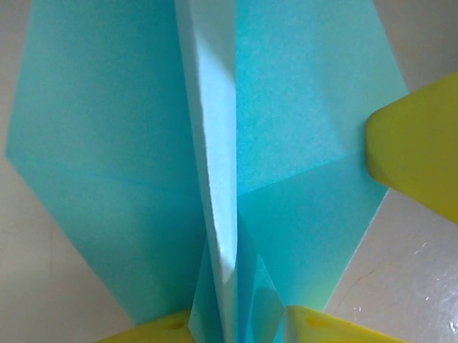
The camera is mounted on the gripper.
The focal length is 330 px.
Operator: right of the claw: the light-blue paper plane at (186,133)? Answer yes or no.
Robot: No.
Operator: Along the gripper's pointing direction, how far is the fingertip plane from the light-blue paper plane at (186,133)? No need to be exact.
Robot: Around 0.02 metres.
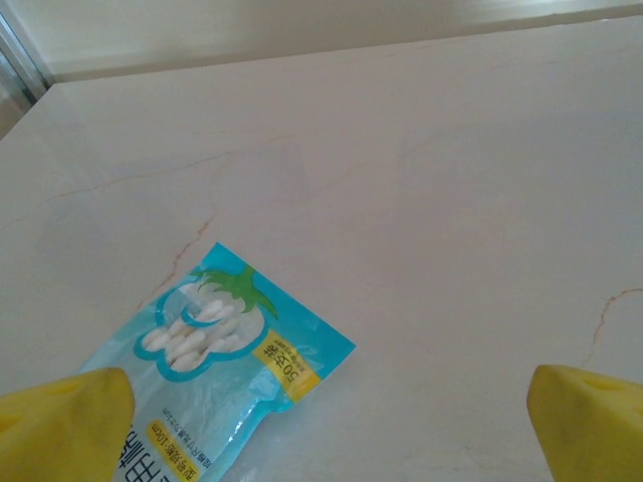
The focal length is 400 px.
Operator: right of the claw: the printed packet at (222,353)? Answer yes or no.
Robot: No.
Operator: Along the gripper's pointing direction, how far is the fingertip plane from the printed packet at (222,353)? No need to be exact.
Robot: Around 0.05 metres.
